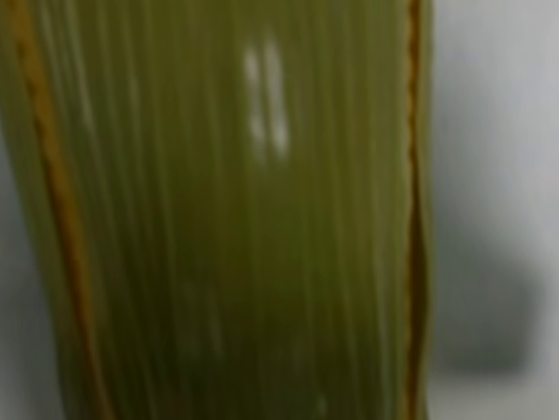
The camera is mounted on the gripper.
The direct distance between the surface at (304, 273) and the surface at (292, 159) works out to 1.2 centimeters.
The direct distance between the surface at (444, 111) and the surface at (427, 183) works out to 1.1 centimeters.
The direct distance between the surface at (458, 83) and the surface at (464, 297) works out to 3.4 centimeters.
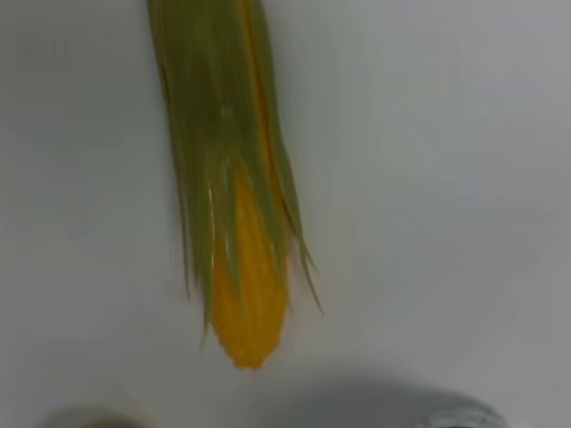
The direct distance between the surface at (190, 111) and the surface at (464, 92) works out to 11.9 centimeters.
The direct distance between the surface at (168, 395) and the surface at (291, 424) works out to 6.4 centimeters.
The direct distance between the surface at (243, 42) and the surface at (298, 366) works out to 15.6 centimeters.
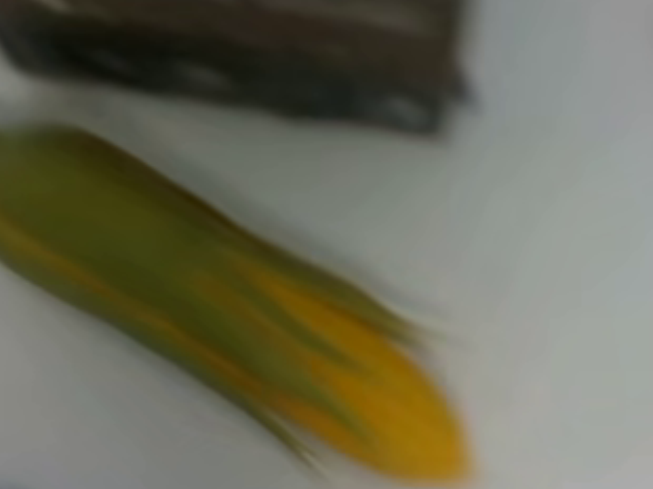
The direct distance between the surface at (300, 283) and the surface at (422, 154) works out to 6.7 centimeters.
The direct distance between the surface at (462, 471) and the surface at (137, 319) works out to 11.1 centimeters.
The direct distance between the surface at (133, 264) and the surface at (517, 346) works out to 12.4 centimeters.
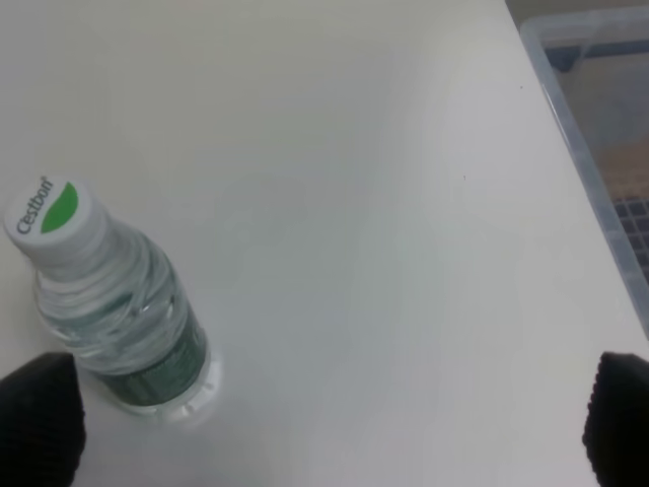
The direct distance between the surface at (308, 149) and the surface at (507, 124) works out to 15.5 centimeters.
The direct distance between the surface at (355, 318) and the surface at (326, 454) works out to 8.6 centimeters.
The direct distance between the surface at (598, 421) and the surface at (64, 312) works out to 21.0 centimeters.
